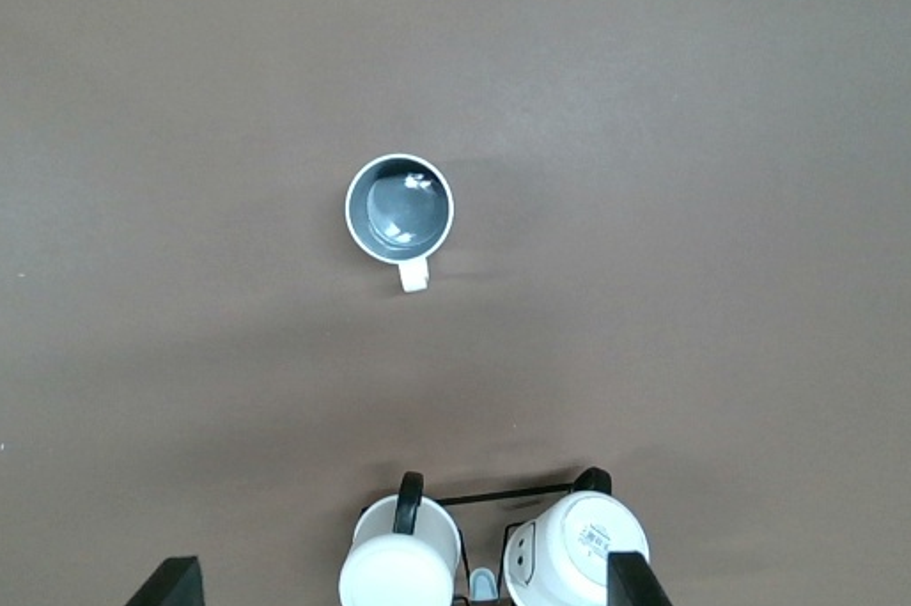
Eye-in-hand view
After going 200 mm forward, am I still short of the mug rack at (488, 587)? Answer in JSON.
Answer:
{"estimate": true}
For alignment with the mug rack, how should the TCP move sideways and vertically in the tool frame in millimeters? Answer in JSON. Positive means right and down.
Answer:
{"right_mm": 44, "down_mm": 200}
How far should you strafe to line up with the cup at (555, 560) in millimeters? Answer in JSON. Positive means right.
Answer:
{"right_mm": 92}
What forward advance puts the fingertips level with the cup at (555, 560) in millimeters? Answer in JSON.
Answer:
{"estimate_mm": 333}
